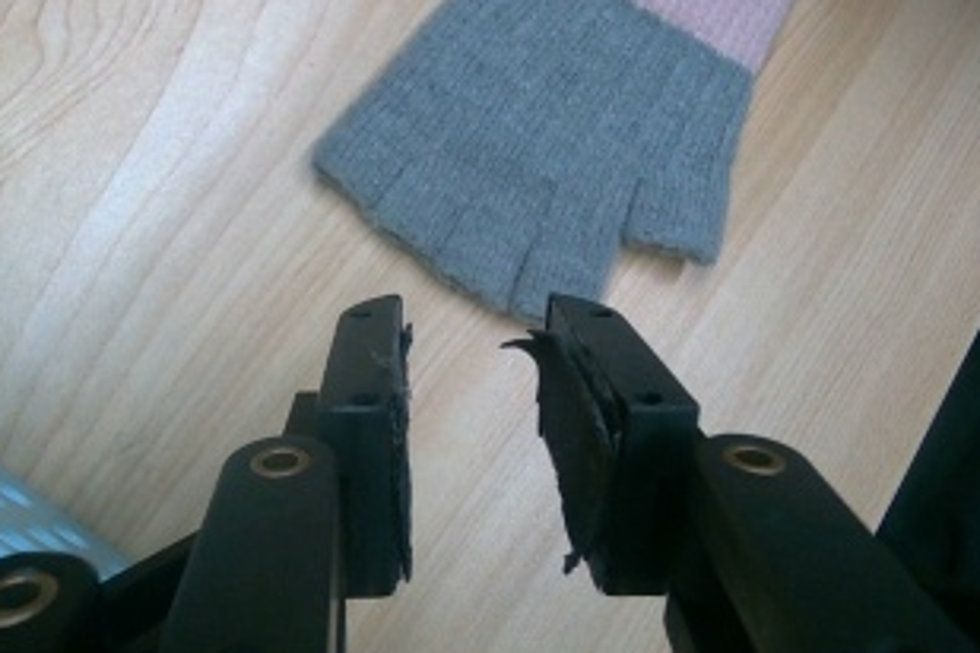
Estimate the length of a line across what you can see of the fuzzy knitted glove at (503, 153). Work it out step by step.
Actual size ≈ 12.5 cm
Edges: (315, 153), (734, 153)
Size in pixels = 734 − 315 = 419 px
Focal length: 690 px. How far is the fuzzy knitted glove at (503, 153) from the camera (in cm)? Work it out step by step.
Distance from the camera = focal length × actual size ÷ size in pixels = 690 × 12.5 ÷ 419 = 20.6 cm
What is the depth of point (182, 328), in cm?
18.1
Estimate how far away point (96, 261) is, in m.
0.179
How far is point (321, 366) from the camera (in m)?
0.186
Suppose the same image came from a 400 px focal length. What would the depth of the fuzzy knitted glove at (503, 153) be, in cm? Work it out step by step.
Distance from the camera = focal length × actual size ÷ size in pixels = 400 × 12.5 ÷ 419 = 11.9 cm
